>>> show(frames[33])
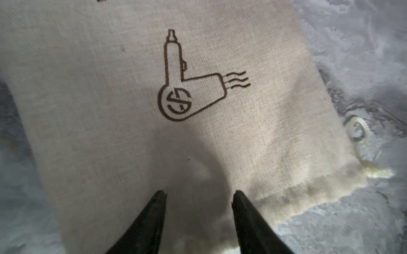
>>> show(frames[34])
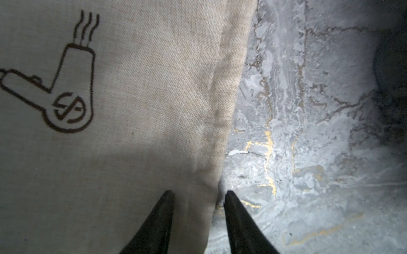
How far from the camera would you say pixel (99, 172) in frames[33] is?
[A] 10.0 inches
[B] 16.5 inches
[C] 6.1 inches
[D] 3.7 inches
D
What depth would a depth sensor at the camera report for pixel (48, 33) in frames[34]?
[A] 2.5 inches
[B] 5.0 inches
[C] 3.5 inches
C
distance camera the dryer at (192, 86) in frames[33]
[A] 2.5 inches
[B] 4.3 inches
B
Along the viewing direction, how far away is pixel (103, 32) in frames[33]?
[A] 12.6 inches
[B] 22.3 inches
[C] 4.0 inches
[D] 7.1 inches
C
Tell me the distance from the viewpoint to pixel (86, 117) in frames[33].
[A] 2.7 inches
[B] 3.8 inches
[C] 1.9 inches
B
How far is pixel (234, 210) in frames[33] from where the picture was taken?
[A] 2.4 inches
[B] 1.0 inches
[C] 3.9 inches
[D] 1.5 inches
C
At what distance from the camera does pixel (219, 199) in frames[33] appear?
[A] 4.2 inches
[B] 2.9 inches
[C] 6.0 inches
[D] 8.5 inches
A
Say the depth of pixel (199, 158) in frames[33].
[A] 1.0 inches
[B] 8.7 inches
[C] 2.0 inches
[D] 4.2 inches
D
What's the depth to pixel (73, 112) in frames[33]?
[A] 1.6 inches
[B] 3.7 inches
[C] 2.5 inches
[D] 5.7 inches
B
